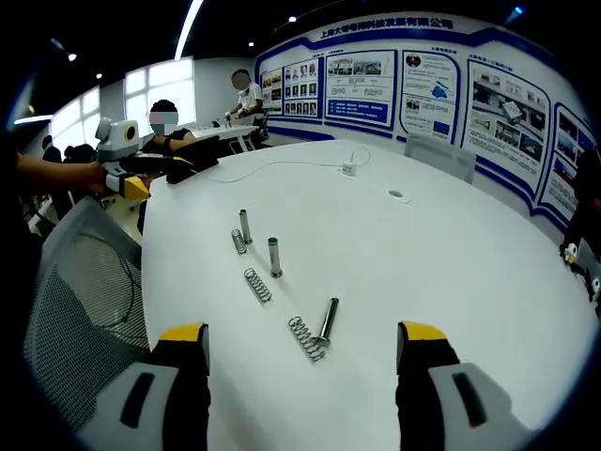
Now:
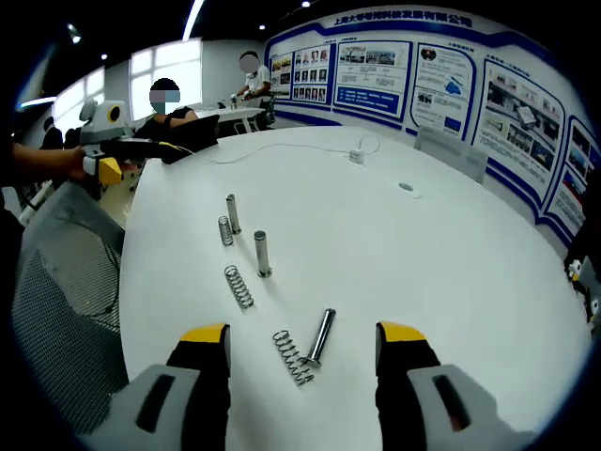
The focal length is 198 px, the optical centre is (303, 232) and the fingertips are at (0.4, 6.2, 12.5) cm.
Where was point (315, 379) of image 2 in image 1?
[326, 355]
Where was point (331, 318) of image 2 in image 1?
[335, 305]
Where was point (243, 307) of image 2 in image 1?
[263, 301]
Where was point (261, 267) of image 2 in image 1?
[274, 269]
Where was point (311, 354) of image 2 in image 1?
[321, 333]
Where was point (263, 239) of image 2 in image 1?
[275, 244]
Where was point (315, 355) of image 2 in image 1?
[325, 334]
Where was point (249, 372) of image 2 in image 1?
[269, 354]
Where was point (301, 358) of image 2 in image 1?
[313, 338]
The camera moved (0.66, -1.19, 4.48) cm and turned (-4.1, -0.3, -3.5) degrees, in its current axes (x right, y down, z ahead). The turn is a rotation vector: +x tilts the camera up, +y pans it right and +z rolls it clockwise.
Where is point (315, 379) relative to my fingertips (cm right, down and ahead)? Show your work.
In image 1: (326, 355)
Lens distortion: too large to triangulate
Depth ≈ 13.4 cm
Right of the camera ≈ 0.9 cm
Down from the camera ≈ 12.4 cm
From the fingertips = (right, down, depth) - fingertips = (0.9, 12.4, 13.4) - (0.4, 6.2, 12.5) = (0.5, 6.2, 0.9) cm
Would the fingertips close on that exact spot? no
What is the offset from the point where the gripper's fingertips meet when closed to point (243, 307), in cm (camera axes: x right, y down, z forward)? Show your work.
In image 1: (263, 301)
Lens distortion: too large to triangulate
Depth ≈ 18.4 cm
Right of the camera ≈ -6.1 cm
Down from the camera ≈ 7.6 cm
From the fingertips = (right, down, depth) - fingertips = (-6.1, 7.6, 18.4) - (0.4, 6.2, 12.5) = (-6.5, 1.4, 5.9) cm
Would the fingertips close on that exact spot? no
